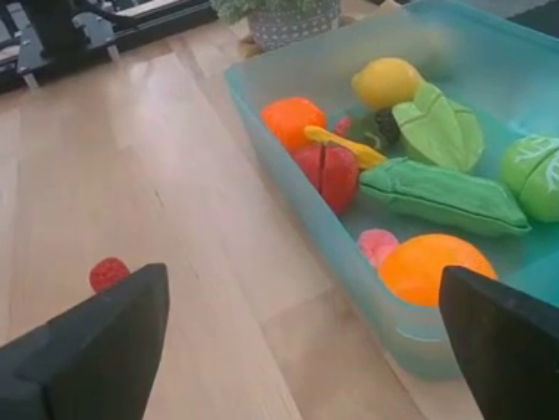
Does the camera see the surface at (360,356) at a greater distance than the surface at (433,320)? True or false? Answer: True
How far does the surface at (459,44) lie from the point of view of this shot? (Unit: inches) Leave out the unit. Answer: 15.1
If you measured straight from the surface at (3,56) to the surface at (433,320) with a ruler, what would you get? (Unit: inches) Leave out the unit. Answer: 27.7
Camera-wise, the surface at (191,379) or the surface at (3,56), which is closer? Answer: surface at (191,379)
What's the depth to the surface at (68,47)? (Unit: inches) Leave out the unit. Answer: 23.6
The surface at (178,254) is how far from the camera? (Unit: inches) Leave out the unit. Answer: 12.4
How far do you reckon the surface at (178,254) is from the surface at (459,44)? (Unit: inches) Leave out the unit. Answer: 10.8
